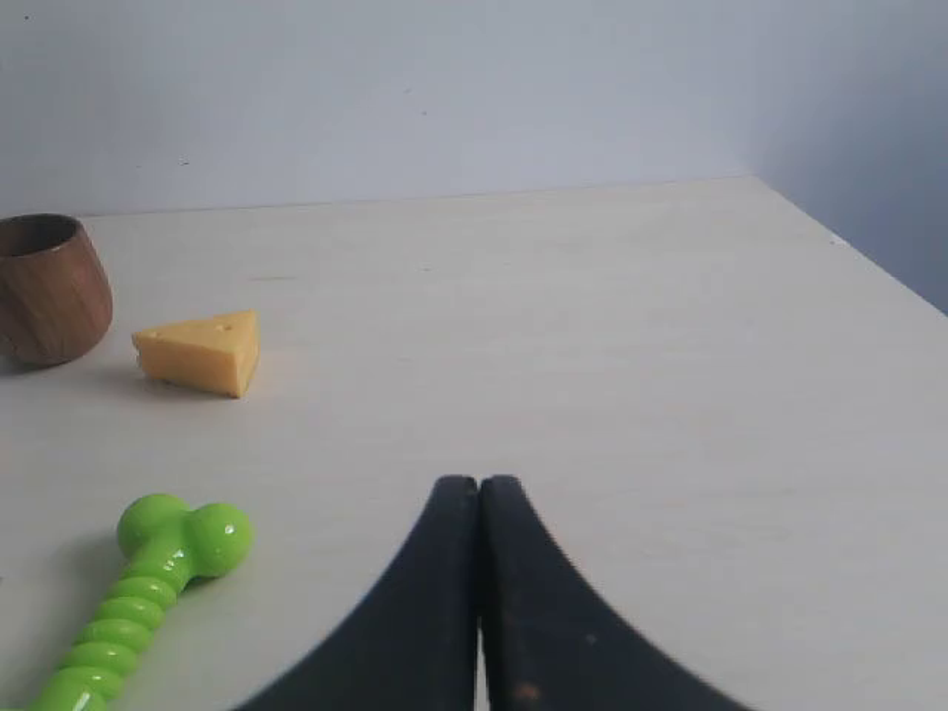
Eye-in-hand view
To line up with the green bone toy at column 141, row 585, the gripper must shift left.
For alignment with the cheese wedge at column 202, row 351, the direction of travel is left.
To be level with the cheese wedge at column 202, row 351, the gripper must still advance 28.7 centimeters.
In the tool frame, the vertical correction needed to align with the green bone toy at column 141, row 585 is 12.2 centimeters down.
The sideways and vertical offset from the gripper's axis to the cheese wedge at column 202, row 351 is 15.2 centimeters left and 8.6 centimeters down.
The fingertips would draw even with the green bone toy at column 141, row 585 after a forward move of 13.5 centimeters.
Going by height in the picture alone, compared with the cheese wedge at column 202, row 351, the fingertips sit lower.
